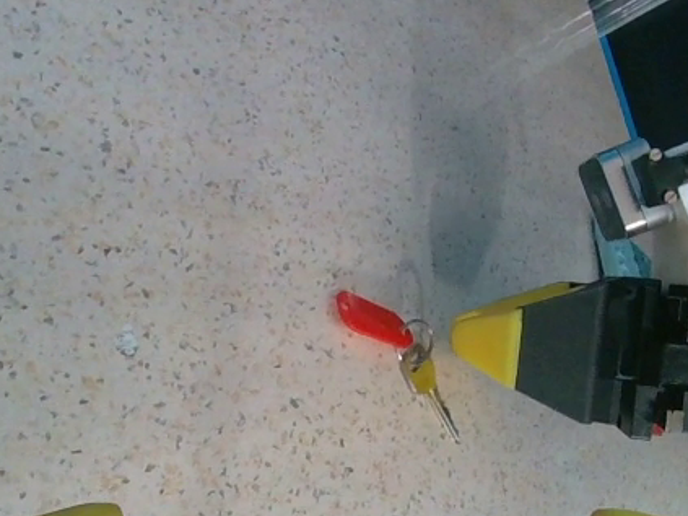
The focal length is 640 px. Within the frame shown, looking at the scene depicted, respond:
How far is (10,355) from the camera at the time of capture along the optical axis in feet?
0.589

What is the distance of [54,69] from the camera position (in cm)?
22.3

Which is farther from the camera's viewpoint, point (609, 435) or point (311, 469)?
point (609, 435)

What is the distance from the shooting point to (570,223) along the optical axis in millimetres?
519

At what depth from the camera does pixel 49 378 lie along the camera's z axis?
0.185m

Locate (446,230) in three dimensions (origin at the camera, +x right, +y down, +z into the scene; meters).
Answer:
(0.060, -0.016, 0.376)

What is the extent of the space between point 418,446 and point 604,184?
5.81 inches

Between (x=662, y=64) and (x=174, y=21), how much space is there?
697 mm

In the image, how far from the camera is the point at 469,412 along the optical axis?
0.333m

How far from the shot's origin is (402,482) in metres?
0.278

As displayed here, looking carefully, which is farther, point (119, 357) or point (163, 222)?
point (163, 222)

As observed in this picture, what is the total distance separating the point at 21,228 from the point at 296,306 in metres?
0.111

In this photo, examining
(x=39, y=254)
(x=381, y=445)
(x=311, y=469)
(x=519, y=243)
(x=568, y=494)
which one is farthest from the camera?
(x=519, y=243)

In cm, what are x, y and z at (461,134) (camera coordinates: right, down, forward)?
(7.8, -8.2, 42.9)

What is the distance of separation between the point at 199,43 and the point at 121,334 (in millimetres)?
137

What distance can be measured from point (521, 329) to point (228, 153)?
5.69 inches

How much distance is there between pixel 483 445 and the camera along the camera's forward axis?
33.3 centimetres

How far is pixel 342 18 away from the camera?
36.7cm

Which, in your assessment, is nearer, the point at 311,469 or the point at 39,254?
the point at 39,254

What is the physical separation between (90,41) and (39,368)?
0.124 m

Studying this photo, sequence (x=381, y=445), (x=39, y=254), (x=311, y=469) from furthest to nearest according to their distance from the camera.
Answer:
(x=381, y=445) → (x=311, y=469) → (x=39, y=254)

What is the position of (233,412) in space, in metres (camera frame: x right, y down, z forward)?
(-0.040, 0.056, 0.227)

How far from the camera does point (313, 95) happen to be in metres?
0.325
